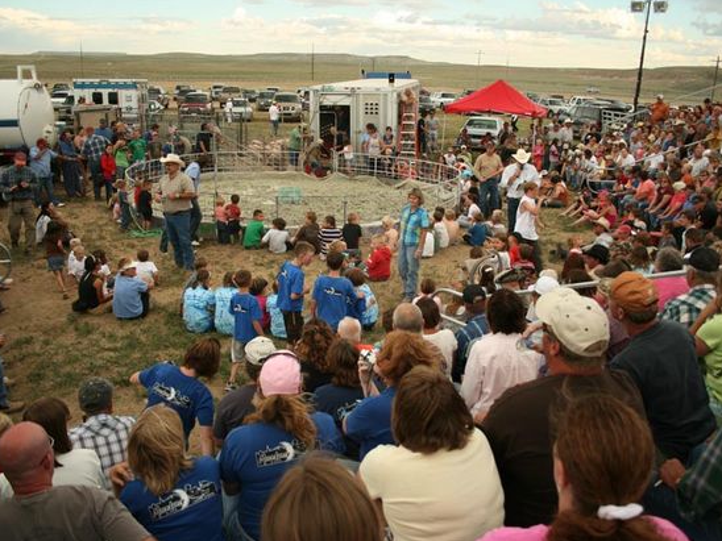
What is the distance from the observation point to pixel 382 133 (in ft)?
69.6

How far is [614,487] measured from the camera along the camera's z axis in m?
1.87

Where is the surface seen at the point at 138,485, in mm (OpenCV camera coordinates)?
(-1118, 1082, 3359)

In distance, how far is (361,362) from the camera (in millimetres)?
4755

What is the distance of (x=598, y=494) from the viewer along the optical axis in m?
1.87

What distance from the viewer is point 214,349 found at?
5199mm

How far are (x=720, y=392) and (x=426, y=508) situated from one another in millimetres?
2582

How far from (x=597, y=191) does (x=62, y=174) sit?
15.5m

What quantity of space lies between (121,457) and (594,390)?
3.24 meters

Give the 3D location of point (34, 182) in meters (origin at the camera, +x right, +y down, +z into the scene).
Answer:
(-7.05, -1.91, 14.50)

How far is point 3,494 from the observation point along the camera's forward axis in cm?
382

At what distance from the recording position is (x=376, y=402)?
3.83 metres

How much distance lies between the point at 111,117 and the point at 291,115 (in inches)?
699

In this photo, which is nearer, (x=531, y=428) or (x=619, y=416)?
(x=619, y=416)

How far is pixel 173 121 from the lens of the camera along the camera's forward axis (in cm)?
2715

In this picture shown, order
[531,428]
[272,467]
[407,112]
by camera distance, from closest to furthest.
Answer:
[531,428]
[272,467]
[407,112]

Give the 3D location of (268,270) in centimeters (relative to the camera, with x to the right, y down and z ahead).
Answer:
(-179, 0, 1279)

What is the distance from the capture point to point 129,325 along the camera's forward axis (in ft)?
33.5

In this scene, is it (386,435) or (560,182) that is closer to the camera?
(386,435)

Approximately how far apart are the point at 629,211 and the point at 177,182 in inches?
377

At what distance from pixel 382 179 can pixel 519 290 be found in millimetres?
13511

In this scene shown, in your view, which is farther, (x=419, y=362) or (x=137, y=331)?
(x=137, y=331)

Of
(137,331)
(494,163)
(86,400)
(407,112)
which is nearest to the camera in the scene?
(86,400)
